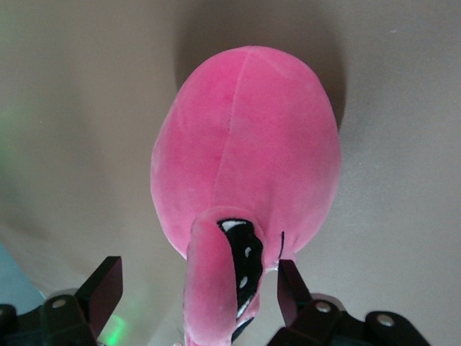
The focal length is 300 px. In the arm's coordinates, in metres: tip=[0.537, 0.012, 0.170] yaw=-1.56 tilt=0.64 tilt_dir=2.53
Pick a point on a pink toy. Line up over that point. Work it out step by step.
Pink toy: at (245, 160)
Going straight down, the gripper lands at: (271, 146)
Error right in the picture ≈ 0.011 m, ignoring height (the point only appears left of the landing spot because of the viewpoint)
Error up in the picture ≈ 0.055 m, ignoring height (the point only appears below the landing spot because of the viewpoint)
Picture right, in the arm's axes = (cos(yaw), sin(yaw)) = (cos(-1.56), sin(-1.56)) = (0.011, -1.000)
Picture up, in the arm's axes = (-sin(yaw), cos(yaw)) = (1.000, 0.011)
Move = error right × picture right + error up × picture up = 0.011 × (0.011, -1.000) + 0.055 × (1.000, 0.011) = (0.055, -0.010) m
New position = tip + move = (0.537, 0.012) + (0.055, -0.010) = (0.592, 0.002) m
Length of the move = √(0.055² + (-0.010)²) = 0.056 m
Lined up to begin with (within 0.02 m)? 0.056 ≥ 0.02, so no
